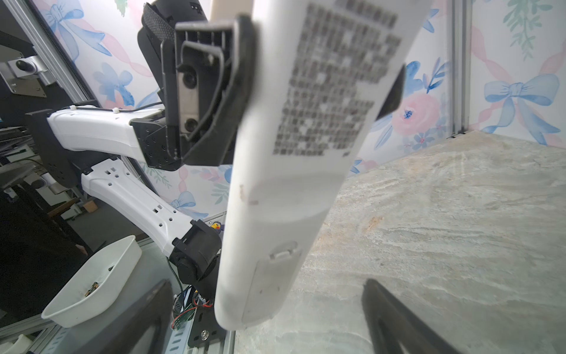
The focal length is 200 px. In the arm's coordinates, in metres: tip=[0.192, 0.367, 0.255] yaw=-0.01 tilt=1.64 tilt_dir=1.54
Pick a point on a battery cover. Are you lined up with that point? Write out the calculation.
Battery cover: pixel (269, 285)
Spot straight below the gripper: (265, 290)
Offset right in the picture ≈ -0.001 m
Offset up in the picture ≈ 0.011 m
Picture right, in the arm's axes = (cos(yaw), sin(yaw)) = (cos(-0.01), sin(-0.01)) = (1.000, -0.010)
Picture up, in the arm's axes = (-sin(yaw), cos(yaw)) = (0.010, 1.000)
Move = offset right * picture right + offset up * picture up = -0.001 * (1.000, -0.010) + 0.011 * (0.010, 1.000) = (-0.001, 0.011) m
Goal = tip + move = (0.192, 0.367) + (-0.001, 0.011) = (0.191, 0.378) m
Distance to move = sqrt((-0.001)^2 + 0.011^2) = 0.011 m
Lined up (within 0.02 m)? 0.011 < 0.02, so yes
